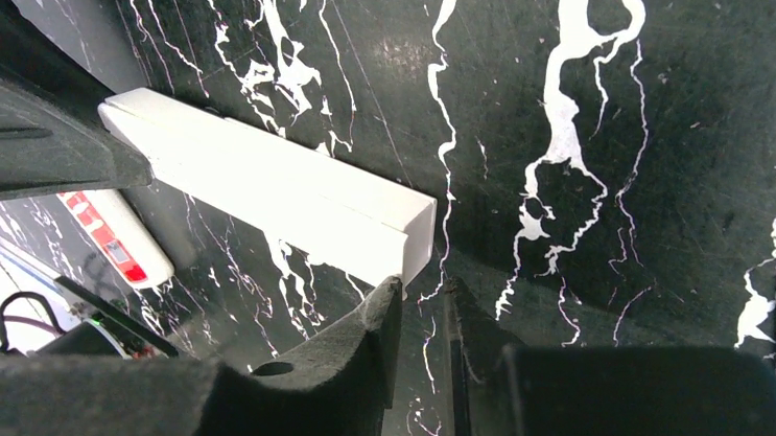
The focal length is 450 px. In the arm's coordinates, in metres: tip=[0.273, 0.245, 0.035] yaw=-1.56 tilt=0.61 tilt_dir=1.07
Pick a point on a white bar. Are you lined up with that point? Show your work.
White bar: pixel (346, 214)
Where the gripper would land if it went straight down: (453, 251)
Offset right in the picture ≈ -0.026 m
Offset up in the picture ≈ 0.021 m
Picture right, in the arm's axes = (cos(yaw), sin(yaw)) = (cos(-1.56), sin(-1.56)) = (0.011, -1.000)
Picture up, in the arm's axes = (-sin(yaw), cos(yaw)) = (1.000, 0.011)
Move = offset right × picture right + offset up × picture up = -0.026 × (0.011, -1.000) + 0.021 × (1.000, 0.011) = (0.021, 0.026) m
New position = tip + move = (0.273, 0.245) + (0.021, 0.026) = (0.294, 0.271) m
Length of the move = √(0.021² + 0.026²) = 0.033 m
Lined up (within 0.02 m)? 0.033 ≥ 0.02, so no
